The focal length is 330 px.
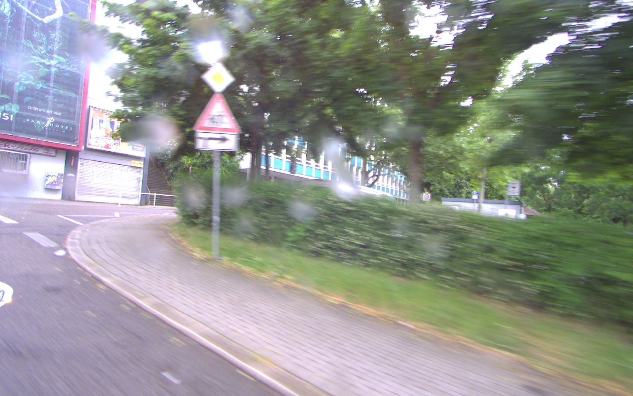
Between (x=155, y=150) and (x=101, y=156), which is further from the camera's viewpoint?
(x=155, y=150)

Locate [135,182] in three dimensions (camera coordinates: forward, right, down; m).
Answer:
(24.87, -13.98, -1.79)

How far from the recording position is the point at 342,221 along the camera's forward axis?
6561 mm

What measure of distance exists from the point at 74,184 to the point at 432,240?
24889 mm

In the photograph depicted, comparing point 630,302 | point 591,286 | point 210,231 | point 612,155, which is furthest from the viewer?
point 210,231

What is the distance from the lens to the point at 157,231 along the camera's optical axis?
9167 millimetres

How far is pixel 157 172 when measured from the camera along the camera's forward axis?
111 ft

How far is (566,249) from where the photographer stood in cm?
448

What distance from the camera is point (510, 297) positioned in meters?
5.36

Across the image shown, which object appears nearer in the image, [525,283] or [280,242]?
[525,283]

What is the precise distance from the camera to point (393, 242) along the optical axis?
6.07m

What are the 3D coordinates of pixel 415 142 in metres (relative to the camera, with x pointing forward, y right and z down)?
(6.80, 2.05, -1.30)

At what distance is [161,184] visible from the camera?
3173cm

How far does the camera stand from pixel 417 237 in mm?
5789

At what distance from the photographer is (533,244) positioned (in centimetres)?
473

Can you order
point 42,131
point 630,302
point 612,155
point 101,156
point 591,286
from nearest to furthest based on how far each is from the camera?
point 630,302 → point 591,286 → point 612,155 → point 42,131 → point 101,156

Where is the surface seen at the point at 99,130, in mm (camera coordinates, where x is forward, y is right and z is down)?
(22772, -15319, -5132)

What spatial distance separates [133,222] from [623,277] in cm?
1173

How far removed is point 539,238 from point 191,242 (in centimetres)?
709

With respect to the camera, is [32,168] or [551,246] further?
[32,168]

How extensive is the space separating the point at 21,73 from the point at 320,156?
20.0 m

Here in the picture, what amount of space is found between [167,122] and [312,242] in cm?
401

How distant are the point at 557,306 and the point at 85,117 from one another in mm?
26550
